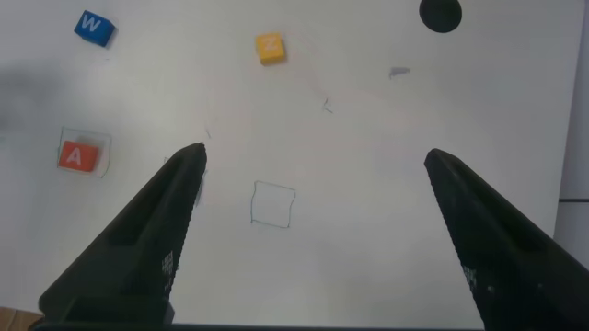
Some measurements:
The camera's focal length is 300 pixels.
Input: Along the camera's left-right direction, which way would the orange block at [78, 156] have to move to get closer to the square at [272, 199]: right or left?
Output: right
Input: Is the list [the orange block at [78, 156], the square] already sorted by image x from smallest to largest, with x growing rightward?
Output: yes
